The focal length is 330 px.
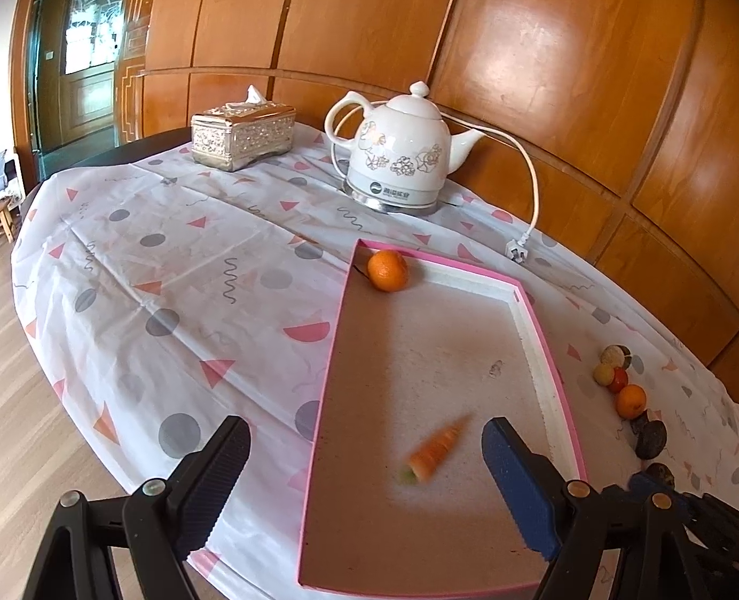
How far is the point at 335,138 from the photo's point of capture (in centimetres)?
46.1

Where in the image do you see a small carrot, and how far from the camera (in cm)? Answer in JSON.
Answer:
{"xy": [433, 453], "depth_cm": 19.7}

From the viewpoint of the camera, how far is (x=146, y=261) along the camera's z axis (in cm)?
27.9

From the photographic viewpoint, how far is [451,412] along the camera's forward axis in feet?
0.738

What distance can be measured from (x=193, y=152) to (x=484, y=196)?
533 millimetres

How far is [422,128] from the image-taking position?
39.9 cm

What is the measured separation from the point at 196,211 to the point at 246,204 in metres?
0.068

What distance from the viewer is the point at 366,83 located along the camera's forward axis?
0.536 metres

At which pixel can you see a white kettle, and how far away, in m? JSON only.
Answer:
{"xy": [399, 159], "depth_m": 0.412}

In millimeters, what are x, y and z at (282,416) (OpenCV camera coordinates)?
(-56, 74, 197)

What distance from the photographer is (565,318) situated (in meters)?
0.364

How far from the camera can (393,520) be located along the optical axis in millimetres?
158

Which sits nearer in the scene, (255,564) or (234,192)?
(255,564)

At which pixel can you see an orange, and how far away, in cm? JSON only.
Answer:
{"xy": [388, 270], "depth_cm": 29.6}

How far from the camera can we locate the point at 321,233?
377 mm

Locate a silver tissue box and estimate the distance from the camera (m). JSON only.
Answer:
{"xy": [242, 136], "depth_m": 0.463}

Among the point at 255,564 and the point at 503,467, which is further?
the point at 255,564

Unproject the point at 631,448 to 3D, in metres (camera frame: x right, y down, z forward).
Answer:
(0.282, 0.149, 0.238)

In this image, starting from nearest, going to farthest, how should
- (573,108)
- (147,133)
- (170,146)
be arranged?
(573,108), (170,146), (147,133)

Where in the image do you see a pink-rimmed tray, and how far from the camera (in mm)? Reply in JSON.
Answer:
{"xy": [422, 361], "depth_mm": 257}

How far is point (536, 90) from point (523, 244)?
26.5 centimetres

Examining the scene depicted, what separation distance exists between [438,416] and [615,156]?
49.4 centimetres
